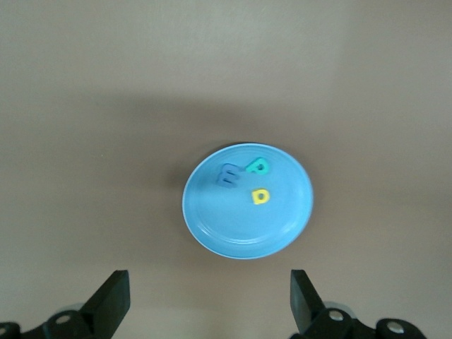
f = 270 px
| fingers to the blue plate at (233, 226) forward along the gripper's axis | 0.276 meters |
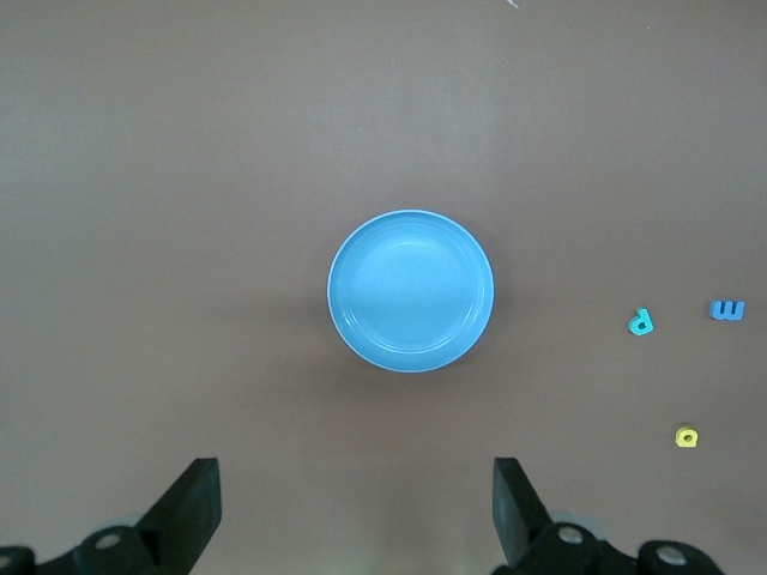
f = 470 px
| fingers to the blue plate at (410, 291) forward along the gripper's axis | 0.405 meters |
